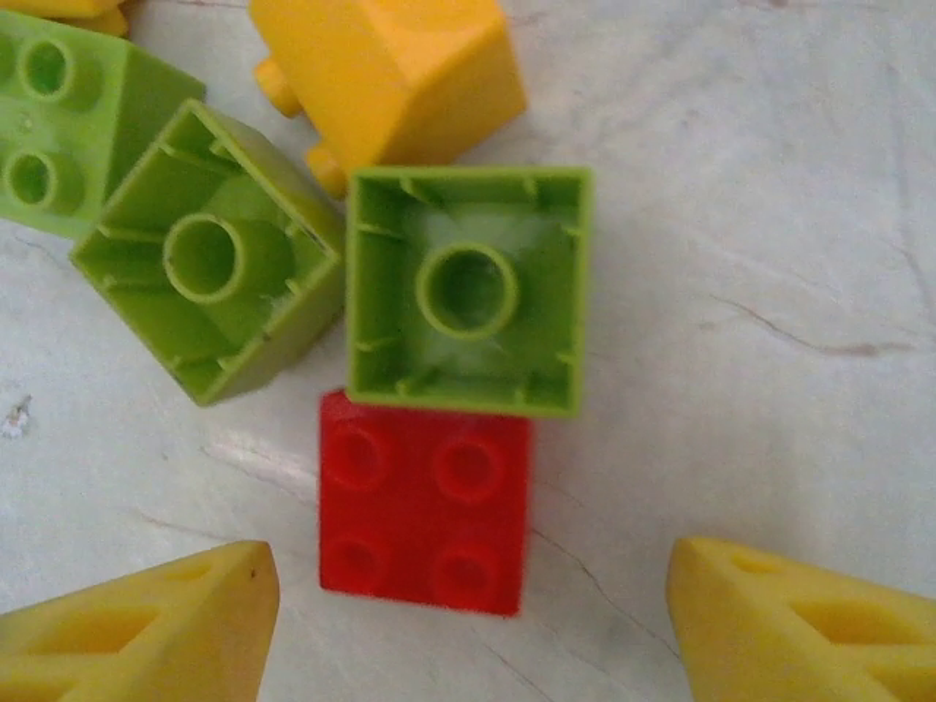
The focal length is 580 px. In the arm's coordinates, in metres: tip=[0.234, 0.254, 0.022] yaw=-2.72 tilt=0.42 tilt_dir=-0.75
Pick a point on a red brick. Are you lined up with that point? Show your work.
Red brick: at (424, 505)
Where the gripper would land: (470, 569)
Gap right in the image ≈ -0.005 m
Gap up in the image ≈ 0.014 m
Image right, in the arm's axes = (cos(yaw), sin(yaw)) = (cos(-2.72), sin(-2.72)) = (-0.912, -0.409)
Image up, in the arm's axes = (-sin(yaw), cos(yaw)) = (0.409, -0.912)
Move = gap right × image right + gap up × image up = -0.005 × (-0.912, -0.409) + 0.014 × (0.409, -0.912) = (0.010, -0.011) m
Target = tip + move = (0.234, 0.254) + (0.010, -0.011) = (0.244, 0.243) m
Distance to move = √(0.010² + (-0.011)²) = 0.015 m
Lined up (within 0.02 m)? 0.015 < 0.02, so yes
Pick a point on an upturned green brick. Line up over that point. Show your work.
Upturned green brick: at (468, 285)
Where the gripper would land: (470, 569)
Gap right in the image ≈ 0.001 m
Gap up in the image ≈ 0.046 m
Image right, in the arm's axes = (cos(yaw), sin(yaw)) = (cos(-2.72), sin(-2.72)) = (-0.912, -0.409)
Image up, in the arm's axes = (-sin(yaw), cos(yaw)) = (0.409, -0.912)
Move = gap right × image right + gap up × image up = 0.001 × (-0.912, -0.409) + 0.046 × (0.409, -0.912) = (0.018, -0.042) m
Target = tip + move = (0.234, 0.254) + (0.018, -0.042) = (0.252, 0.212) m
Distance to move = √(0.018² + (-0.042)²) = 0.046 m
Lined up to begin with (within 0.02 m)? 0.046 ≥ 0.02, so no
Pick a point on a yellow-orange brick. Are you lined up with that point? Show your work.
Yellow-orange brick: at (388, 73)
Where the gripper would land: (470, 569)
Gap right in the image ≈ -0.005 m
Gap up in the image ≈ 0.070 m
Image right, in the arm's axes = (cos(yaw), sin(yaw)) = (cos(-2.72), sin(-2.72)) = (-0.912, -0.409)
Image up, in the arm's axes = (-sin(yaw), cos(yaw)) = (0.409, -0.912)
Move = gap right × image right + gap up × image up = -0.005 × (-0.912, -0.409) + 0.070 × (0.409, -0.912) = (0.033, -0.062) m
Target = tip + move = (0.234, 0.254) + (0.033, -0.062) = (0.267, 0.192) m
Distance to move = √(0.033² + (-0.062)²) = 0.070 m
Lined up (within 0.02 m)? 0.070 ≥ 0.02, so no
